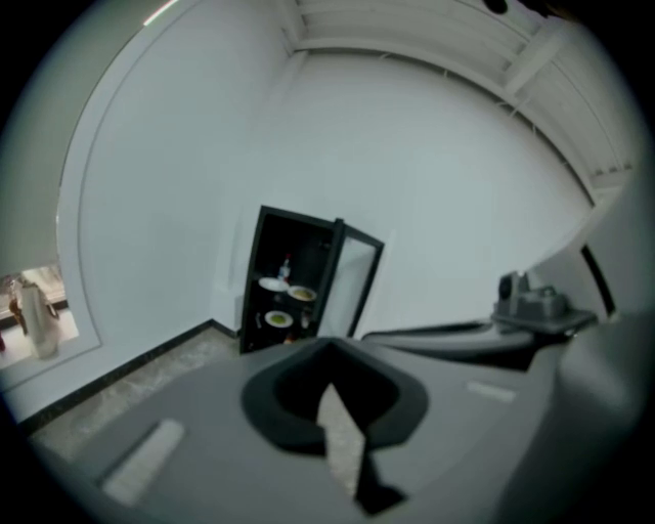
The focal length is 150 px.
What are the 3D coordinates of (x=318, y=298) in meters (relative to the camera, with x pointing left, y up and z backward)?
(0.038, -0.142, -0.599)

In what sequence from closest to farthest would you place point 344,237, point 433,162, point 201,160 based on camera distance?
1. point 344,237
2. point 201,160
3. point 433,162

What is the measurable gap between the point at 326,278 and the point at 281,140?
106.3 cm

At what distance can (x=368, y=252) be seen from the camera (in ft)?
2.716

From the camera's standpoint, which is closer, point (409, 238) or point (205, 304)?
point (409, 238)

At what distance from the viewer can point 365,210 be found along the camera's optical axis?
90.0cm

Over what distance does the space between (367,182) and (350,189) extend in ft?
0.390

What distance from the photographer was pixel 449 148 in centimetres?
75.6

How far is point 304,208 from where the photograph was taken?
0.951m

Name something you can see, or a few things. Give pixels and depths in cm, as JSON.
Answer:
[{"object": "fridge", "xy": [297, 292], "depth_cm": 75.9}]

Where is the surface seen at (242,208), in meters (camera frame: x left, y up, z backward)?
(0.634, 0.400, -1.012)

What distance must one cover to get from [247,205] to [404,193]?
1.073m

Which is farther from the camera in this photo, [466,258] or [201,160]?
[466,258]

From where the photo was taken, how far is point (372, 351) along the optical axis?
81mm

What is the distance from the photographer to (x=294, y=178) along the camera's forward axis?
94.1cm

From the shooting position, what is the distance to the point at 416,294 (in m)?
0.899

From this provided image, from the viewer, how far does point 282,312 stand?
91.5 cm

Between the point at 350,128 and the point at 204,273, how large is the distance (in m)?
1.477
